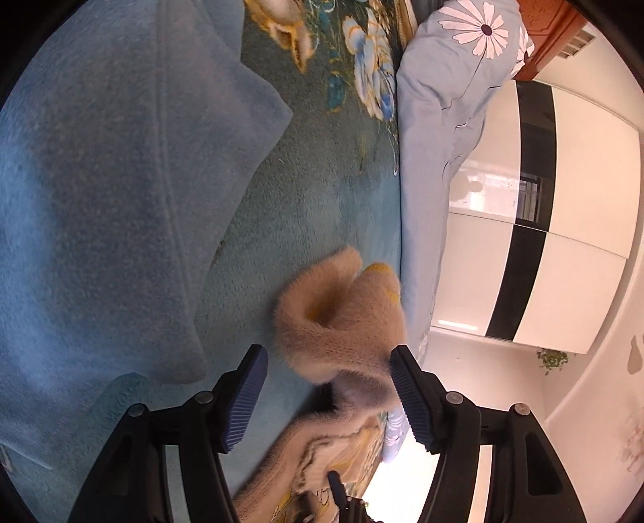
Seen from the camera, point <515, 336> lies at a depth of 63.3 inches.
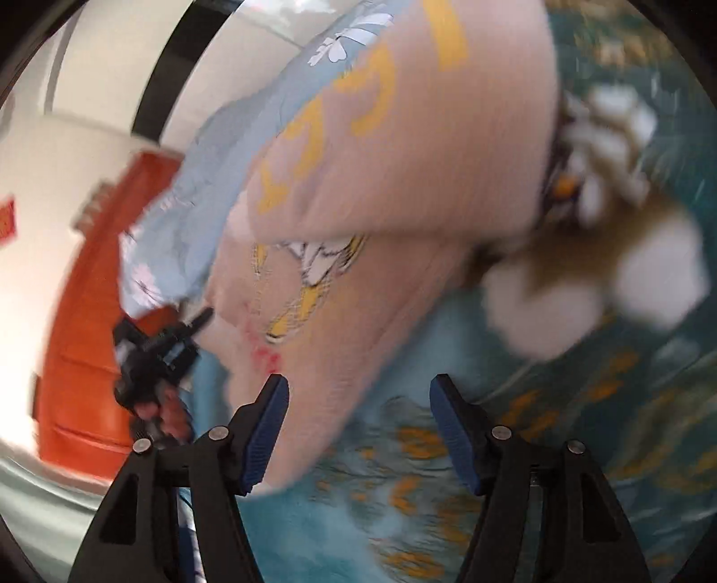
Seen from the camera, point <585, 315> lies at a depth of 3.0 inches.
